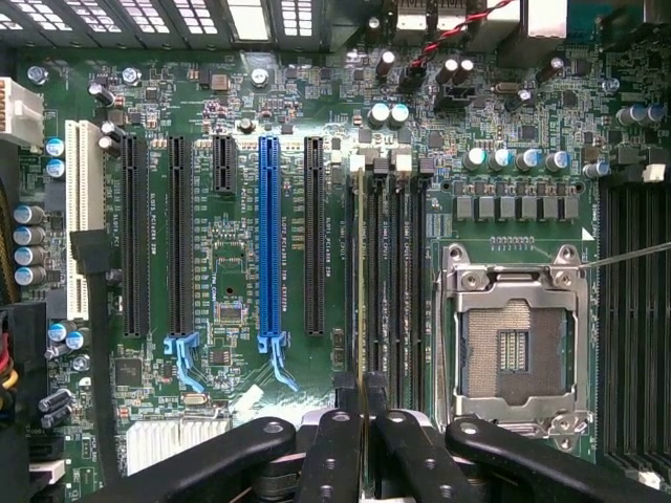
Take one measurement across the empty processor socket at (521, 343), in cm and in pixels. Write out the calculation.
True size ≈ 6.8 cm
Edge pixels: (454, 345), (588, 342)
Size in pixels = √((588 − 454)² + (345 − 342)²) = 134 px
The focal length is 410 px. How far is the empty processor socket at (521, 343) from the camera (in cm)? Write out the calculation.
Distance from the camera = focal length × true size ÷ size in pixels = 410 × 6.8 ÷ 134 = 20.8 cm
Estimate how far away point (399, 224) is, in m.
0.194
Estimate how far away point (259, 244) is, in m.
0.187
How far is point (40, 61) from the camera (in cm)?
18.7
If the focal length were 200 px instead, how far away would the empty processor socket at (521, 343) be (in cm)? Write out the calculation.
Distance from the camera = focal length × true size ÷ size in pixels = 200 × 6.8 ÷ 134 = 10.1 cm
